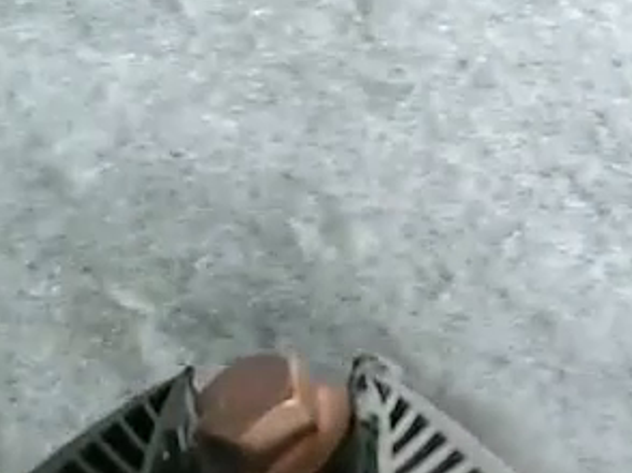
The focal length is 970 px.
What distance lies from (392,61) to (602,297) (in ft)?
0.299

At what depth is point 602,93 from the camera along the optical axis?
1.068ft

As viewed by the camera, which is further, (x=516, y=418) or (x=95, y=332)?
(x=516, y=418)

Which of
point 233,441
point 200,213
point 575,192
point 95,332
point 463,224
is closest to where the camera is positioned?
point 233,441

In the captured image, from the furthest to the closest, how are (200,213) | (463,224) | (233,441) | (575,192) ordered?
(575,192) > (463,224) > (200,213) > (233,441)

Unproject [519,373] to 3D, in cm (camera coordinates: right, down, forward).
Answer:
(5.1, 3.5, 24.7)

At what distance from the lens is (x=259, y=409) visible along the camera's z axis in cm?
12.5

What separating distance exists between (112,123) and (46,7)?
0.038 meters

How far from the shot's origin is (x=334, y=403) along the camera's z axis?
13.0cm

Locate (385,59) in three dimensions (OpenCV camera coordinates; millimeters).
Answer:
(21, -52, 290)

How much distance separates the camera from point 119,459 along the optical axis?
11.4 cm

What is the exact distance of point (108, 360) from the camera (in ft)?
0.662

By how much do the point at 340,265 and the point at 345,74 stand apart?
6.6cm

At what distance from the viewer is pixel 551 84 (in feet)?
1.037

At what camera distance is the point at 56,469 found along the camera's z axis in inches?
4.36

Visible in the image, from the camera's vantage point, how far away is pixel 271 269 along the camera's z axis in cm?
23.2

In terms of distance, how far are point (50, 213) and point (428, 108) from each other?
4.77 inches

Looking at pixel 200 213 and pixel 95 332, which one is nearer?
pixel 95 332

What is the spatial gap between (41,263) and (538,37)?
0.193 meters

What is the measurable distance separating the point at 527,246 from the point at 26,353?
0.466 feet

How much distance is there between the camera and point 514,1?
333mm

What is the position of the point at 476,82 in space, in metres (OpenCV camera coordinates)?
(0.049, -0.047, 0.301)
